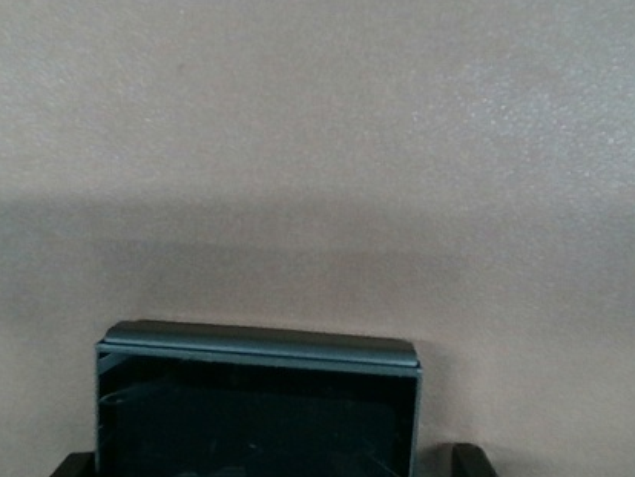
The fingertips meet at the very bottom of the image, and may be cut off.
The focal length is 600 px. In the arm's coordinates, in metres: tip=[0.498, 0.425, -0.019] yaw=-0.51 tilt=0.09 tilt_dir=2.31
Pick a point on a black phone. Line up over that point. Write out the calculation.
Black phone: at (256, 457)
Going straight down, the gripper lands at: (277, 460)
Gap right in the picture ≈ 0.000 m
Gap up in the picture ≈ 0.016 m
Picture right, in the arm's axes = (cos(yaw), sin(yaw)) = (cos(-0.51), sin(-0.51)) = (0.873, -0.488)
Picture up, in the arm's axes = (-sin(yaw), cos(yaw)) = (0.488, 0.873)
Move = gap right × picture right + gap up × picture up = 0.000 × (0.873, -0.488) + 0.016 × (0.488, 0.873) = (0.008, 0.014) m
Target = tip + move = (0.498, 0.425) + (0.008, 0.014) = (0.506, 0.439) m
Length of the move = √(0.008² + 0.014²) = 0.016 m
Lined up before moving (within 0.02 m)? 0.016 < 0.02, so yes
